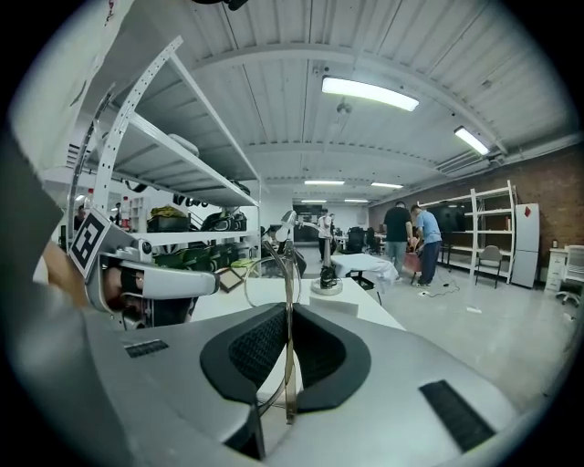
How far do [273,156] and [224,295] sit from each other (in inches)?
132.13

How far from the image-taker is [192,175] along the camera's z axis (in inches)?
31.86

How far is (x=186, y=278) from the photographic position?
0.113m

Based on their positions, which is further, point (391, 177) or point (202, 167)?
point (391, 177)

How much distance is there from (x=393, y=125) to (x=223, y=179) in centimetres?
290.6

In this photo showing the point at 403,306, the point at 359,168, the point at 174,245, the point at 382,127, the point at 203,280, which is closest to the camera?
the point at 203,280

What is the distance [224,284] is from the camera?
0.572 m

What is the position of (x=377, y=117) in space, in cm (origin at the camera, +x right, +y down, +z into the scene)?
(139.6, -192.4, 165.5)

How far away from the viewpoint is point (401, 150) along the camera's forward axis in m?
2.436

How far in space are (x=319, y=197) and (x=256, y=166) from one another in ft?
8.076

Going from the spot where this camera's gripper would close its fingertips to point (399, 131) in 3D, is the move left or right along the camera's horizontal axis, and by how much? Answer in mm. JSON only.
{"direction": "right", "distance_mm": 2035}

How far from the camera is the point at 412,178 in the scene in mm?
3703

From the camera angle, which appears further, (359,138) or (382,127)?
(359,138)

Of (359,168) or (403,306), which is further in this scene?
(359,168)

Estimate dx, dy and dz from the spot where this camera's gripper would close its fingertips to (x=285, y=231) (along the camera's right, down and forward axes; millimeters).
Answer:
(-23, -61, 425)

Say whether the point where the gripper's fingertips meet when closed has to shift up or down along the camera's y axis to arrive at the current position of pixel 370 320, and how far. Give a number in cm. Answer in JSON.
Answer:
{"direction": "down", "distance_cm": 21.5}

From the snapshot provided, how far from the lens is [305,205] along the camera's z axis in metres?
5.108

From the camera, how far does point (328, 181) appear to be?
3882 millimetres

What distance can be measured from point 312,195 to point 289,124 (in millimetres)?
3030

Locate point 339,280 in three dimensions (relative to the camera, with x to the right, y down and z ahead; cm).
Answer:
(22.4, 22.5, 61.6)

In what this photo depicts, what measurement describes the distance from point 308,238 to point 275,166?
310.1 cm

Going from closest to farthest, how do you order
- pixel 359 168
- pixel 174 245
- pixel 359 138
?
1. pixel 174 245
2. pixel 359 138
3. pixel 359 168

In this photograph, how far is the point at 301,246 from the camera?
18.331 feet

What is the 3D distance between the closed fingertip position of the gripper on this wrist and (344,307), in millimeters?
342

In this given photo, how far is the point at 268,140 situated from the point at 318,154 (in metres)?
1.252

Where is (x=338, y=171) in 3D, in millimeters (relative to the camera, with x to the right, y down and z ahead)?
(1434, -1913, 3954)

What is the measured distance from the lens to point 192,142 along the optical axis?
0.956m
